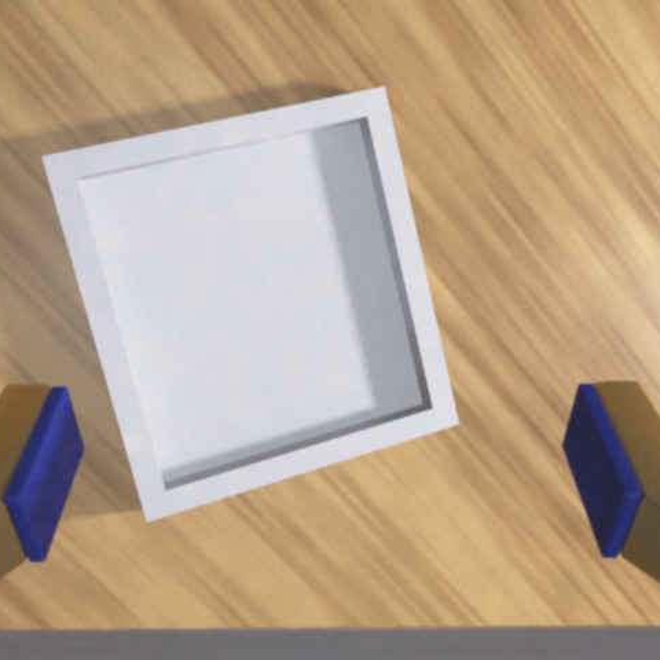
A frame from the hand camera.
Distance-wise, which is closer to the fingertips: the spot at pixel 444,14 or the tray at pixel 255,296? The tray at pixel 255,296
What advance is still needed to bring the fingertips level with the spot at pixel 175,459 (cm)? 6.8 cm
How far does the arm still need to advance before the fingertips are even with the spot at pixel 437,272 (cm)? 11.7 cm
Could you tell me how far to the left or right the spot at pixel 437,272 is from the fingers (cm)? Right: 3.8 cm
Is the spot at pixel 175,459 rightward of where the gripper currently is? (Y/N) N
